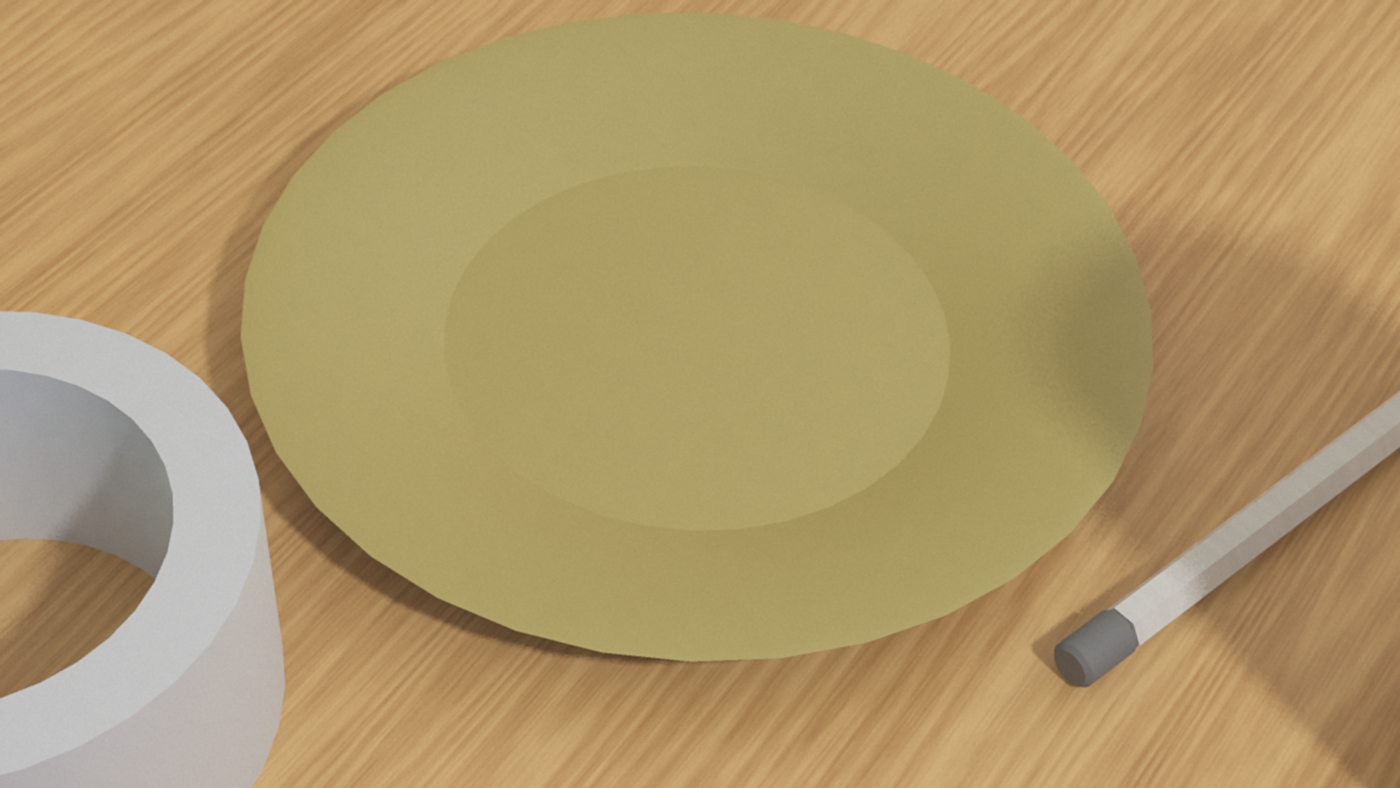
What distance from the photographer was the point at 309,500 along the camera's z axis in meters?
0.492

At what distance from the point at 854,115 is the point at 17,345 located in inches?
7.87

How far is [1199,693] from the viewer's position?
468 millimetres

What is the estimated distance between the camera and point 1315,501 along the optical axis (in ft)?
1.616

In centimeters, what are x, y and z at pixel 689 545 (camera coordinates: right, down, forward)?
(-0.2, 2.9, 47.9)

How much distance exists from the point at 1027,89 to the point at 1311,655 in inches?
6.69

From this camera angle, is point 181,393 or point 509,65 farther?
point 509,65

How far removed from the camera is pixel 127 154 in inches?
22.05

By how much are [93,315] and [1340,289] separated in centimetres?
26.9

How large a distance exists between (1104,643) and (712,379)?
3.99 inches

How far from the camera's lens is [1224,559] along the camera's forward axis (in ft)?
1.572

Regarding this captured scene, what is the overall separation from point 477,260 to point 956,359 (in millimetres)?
105

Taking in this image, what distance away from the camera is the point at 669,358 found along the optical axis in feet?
1.696

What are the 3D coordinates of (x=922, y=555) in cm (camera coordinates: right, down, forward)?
(4.2, 3.1, 47.2)

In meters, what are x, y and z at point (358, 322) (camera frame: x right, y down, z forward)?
(-0.070, -0.015, 0.511)

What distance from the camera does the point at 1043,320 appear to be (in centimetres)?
51.8

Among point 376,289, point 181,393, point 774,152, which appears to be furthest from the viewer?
point 774,152

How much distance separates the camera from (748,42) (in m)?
0.572

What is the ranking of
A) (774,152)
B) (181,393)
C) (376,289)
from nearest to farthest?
(181,393), (376,289), (774,152)

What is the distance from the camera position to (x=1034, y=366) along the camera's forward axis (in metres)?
0.510

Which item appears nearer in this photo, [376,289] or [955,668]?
[955,668]

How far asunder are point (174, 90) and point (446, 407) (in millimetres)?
124
